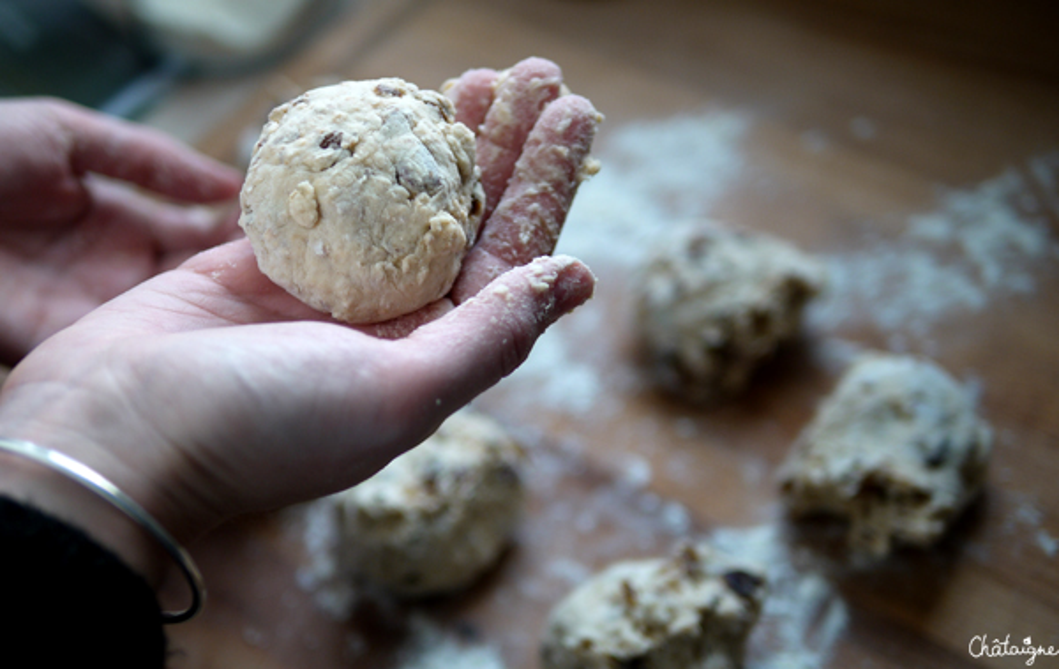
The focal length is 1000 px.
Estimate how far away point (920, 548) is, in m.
0.341
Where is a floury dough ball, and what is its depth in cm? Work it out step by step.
Position in the image: (364, 198)
Edges: (311, 306), (417, 89)
Size in the image = sqrt((417 - 311)**2 + (306 - 89)**2) = 242 px
Actual size ~ 6.2 cm
Depth = focal length * actual size / size in the image = 1000 * 6.2 / 242 = 25.6 cm
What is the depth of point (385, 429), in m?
0.231
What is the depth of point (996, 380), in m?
0.378
